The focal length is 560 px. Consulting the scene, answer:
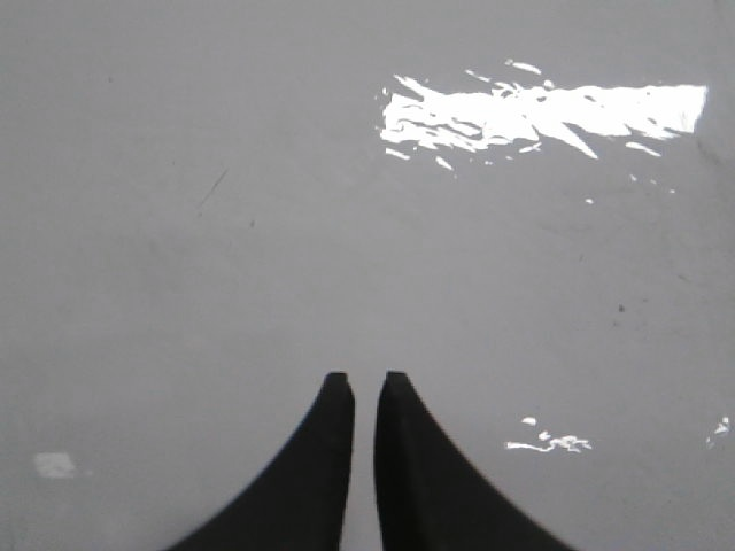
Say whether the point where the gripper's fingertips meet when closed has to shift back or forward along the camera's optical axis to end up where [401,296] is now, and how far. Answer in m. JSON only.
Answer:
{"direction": "forward", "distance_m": 0.090}

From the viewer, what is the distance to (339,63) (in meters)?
0.22

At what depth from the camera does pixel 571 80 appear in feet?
0.73

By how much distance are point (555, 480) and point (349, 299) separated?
95mm

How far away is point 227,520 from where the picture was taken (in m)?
0.07

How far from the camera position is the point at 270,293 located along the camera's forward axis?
205 millimetres

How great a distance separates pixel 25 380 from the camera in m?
0.20

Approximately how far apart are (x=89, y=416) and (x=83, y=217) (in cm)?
7.0

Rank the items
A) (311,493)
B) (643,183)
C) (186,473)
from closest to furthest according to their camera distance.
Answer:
(311,493)
(186,473)
(643,183)

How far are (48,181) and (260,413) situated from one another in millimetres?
115

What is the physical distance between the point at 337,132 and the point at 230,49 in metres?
0.05

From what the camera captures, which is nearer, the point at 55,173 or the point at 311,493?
the point at 311,493

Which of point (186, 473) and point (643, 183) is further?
point (643, 183)

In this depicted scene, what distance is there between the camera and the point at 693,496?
19.7cm

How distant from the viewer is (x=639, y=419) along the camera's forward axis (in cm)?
20.1

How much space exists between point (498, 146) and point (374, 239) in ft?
0.20

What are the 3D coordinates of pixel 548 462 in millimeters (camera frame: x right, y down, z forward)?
(62, 73, 198)

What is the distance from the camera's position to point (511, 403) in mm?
201

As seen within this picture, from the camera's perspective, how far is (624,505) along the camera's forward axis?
196mm

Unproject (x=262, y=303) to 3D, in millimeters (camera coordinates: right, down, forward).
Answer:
(-38, 18, 205)

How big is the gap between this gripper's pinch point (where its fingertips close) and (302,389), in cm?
8.8

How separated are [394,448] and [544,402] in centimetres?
13.1

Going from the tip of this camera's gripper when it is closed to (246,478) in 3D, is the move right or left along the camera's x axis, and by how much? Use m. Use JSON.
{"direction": "left", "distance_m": 0.041}

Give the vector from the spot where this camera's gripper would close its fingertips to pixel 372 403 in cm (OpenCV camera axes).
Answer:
(0.2, 2.0, 8.4)

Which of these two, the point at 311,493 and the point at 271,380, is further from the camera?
the point at 271,380

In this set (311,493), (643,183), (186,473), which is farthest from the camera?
(643,183)

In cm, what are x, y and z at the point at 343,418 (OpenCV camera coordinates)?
(-0.4, 2.7, 9.2)
